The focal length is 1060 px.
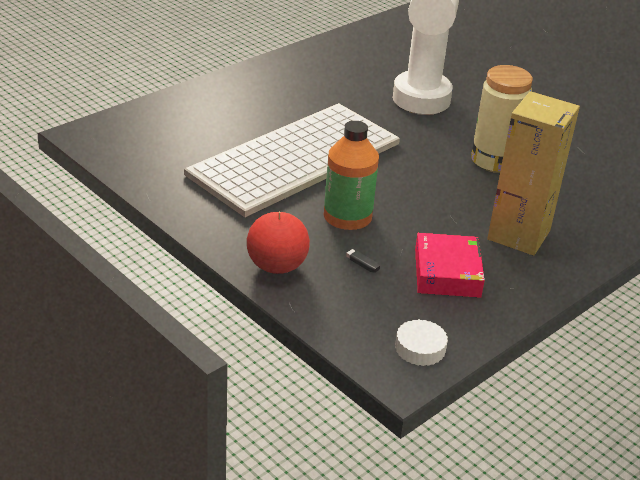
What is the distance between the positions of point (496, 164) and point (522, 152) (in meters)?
0.213

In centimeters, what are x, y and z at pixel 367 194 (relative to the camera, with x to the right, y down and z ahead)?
(6.2, -5.9, 137.1)

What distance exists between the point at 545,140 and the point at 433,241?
0.188 m

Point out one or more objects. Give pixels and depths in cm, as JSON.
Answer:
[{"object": "jar", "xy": [497, 113], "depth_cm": 147.0}, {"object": "box", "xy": [532, 171], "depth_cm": 131.0}]

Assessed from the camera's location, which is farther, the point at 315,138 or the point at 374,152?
the point at 315,138

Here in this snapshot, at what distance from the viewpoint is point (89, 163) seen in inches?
58.44

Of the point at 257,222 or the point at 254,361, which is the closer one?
the point at 257,222

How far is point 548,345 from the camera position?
2488 millimetres

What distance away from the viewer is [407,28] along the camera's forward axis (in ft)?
6.235

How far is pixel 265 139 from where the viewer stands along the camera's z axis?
153.3 centimetres

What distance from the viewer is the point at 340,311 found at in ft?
4.140

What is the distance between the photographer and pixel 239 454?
7.088ft

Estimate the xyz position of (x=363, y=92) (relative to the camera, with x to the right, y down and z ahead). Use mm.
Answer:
(70, -237, 1699)

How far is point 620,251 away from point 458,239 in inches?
8.90

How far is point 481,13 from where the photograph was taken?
1972mm

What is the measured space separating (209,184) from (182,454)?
58.5cm

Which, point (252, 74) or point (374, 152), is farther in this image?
point (252, 74)

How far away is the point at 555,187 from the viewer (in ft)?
4.415
